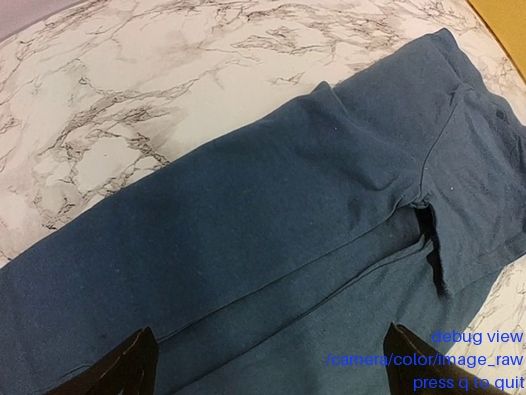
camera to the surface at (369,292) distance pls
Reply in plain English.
Around 19.0 cm.
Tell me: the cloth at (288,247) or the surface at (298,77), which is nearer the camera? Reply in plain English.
the cloth at (288,247)
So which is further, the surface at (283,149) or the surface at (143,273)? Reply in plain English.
The surface at (283,149) is further.
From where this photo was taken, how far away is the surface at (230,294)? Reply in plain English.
The surface at (230,294) sits about 17.7 cm away.
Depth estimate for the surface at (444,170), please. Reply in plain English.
Maybe 22.9 cm.
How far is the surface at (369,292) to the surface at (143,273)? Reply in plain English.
Looks like 16.4 cm.
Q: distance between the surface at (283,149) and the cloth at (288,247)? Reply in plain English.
They're about 7.2 cm apart.
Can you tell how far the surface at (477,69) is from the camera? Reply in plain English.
Roughly 29.0 cm.
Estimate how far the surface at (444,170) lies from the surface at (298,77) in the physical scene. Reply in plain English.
That's roughly 16.5 cm.
